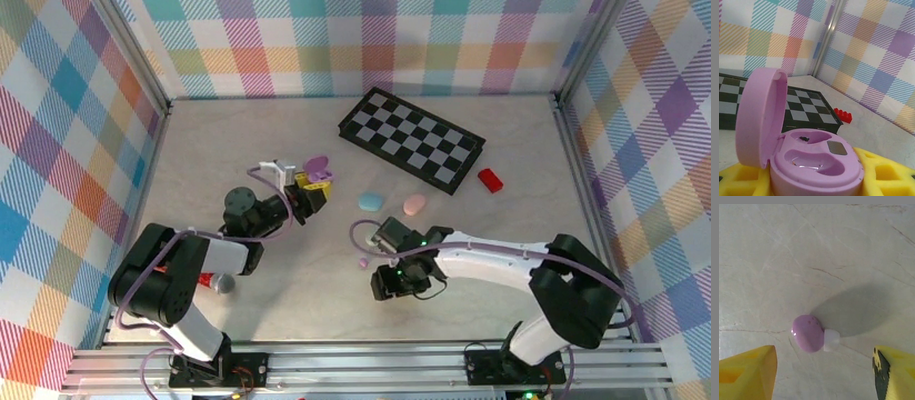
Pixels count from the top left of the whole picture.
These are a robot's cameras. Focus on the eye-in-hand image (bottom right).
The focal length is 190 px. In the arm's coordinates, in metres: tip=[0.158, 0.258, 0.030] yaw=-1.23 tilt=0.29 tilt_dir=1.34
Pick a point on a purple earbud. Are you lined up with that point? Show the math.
Purple earbud: at (809, 334)
Going straight down, the gripper lands at: (832, 334)
Offset right in the image ≈ -0.011 m
Offset up in the image ≈ 0.005 m
Image right, in the arm's axes = (cos(yaw), sin(yaw)) = (cos(-1.23), sin(-1.23)) = (0.334, -0.942)
Image up, in the arm's axes = (-sin(yaw), cos(yaw)) = (0.942, 0.334)
Move = offset right × image right + offset up × image up = -0.011 × (0.334, -0.942) + 0.005 × (0.942, 0.334) = (0.001, 0.012) m
New position = tip + move = (0.158, 0.258) + (0.001, 0.012) = (0.159, 0.270) m
Distance to move = √(0.001² + 0.012²) = 0.012 m
Lined up (within 0.02 m)? 0.012 < 0.02, so yes
